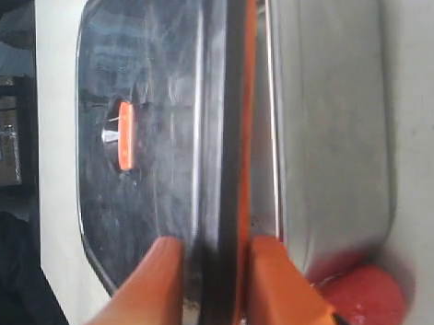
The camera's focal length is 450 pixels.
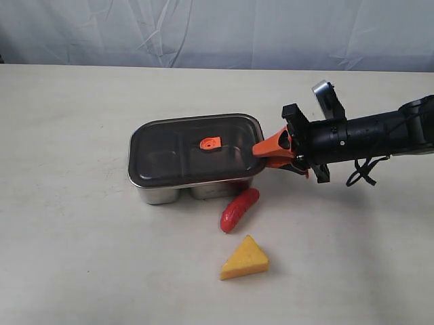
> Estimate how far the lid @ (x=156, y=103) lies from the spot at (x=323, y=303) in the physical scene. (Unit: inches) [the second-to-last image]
4 in
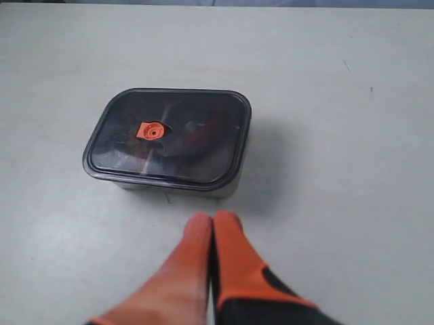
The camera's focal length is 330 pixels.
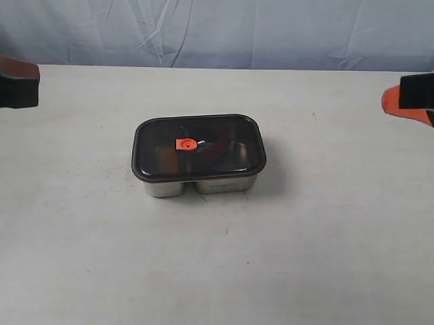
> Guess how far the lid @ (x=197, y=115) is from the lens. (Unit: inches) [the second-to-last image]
17 in
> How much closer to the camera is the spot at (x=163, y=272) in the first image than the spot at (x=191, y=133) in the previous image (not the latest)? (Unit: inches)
12 in
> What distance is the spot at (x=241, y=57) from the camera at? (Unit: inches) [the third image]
22 in
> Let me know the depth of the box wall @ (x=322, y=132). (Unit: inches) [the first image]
6 in
